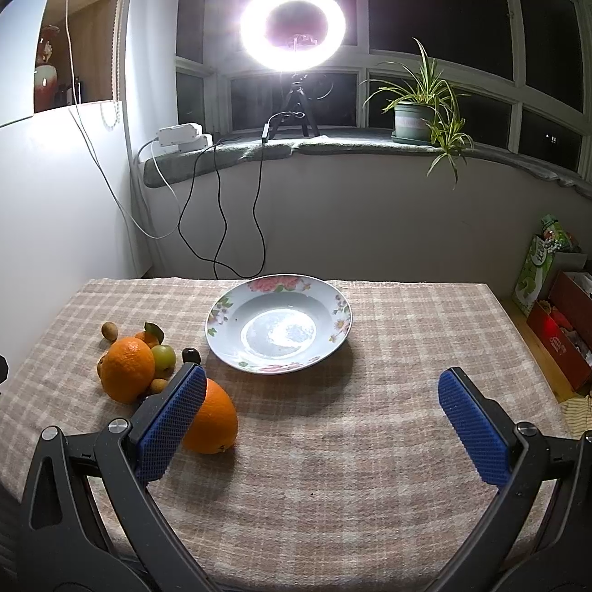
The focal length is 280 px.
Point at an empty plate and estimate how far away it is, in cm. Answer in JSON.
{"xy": [227, 305], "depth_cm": 35.7}
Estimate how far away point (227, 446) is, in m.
0.202
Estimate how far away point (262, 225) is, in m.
0.695
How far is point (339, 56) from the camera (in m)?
0.973
